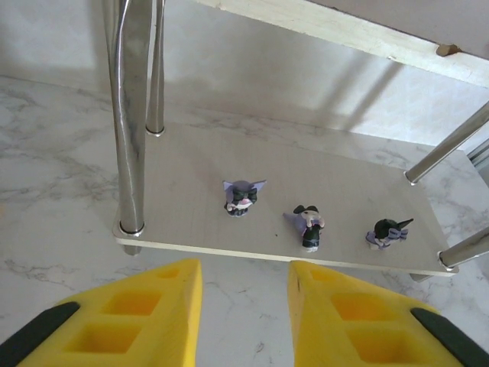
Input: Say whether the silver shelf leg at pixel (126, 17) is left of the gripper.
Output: yes
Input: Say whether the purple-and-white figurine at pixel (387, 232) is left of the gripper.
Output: no
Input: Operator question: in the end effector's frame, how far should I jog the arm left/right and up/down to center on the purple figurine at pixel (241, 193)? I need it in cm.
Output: 0.7 centimetres left; 11.1 centimetres down
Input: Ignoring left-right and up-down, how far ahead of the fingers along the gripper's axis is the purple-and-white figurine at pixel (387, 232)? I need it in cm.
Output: 24.5 centimetres
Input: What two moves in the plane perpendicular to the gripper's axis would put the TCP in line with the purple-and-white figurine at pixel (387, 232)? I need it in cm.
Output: 18.6 centimetres right; 18.0 centimetres down
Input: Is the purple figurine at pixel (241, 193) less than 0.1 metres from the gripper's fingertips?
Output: no
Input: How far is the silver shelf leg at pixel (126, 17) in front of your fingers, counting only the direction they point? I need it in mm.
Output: 101 millimetres
